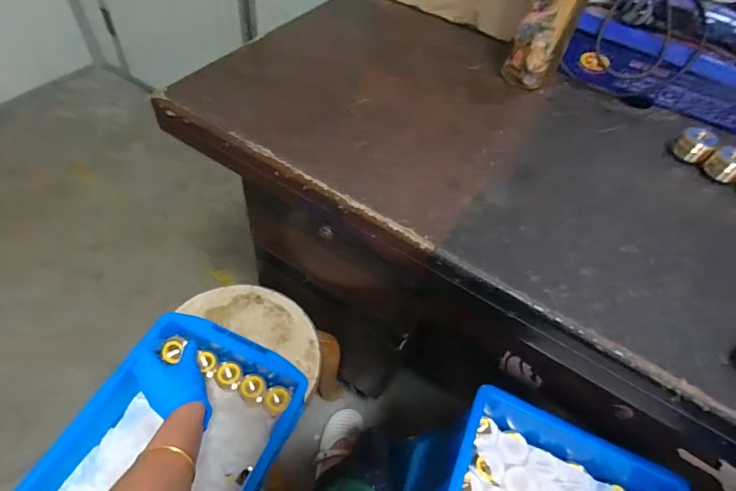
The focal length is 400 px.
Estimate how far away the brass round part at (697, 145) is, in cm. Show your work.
Endpoints: (708, 128), (680, 161)
True size ~ 5.5 cm
Apparent size = sqrt((708 - 680)**2 + (161 - 128)**2) = 43 px
Distance from the camera = focal length * true size / apparent size = 400 * 5.5 / 43 = 51.2 cm
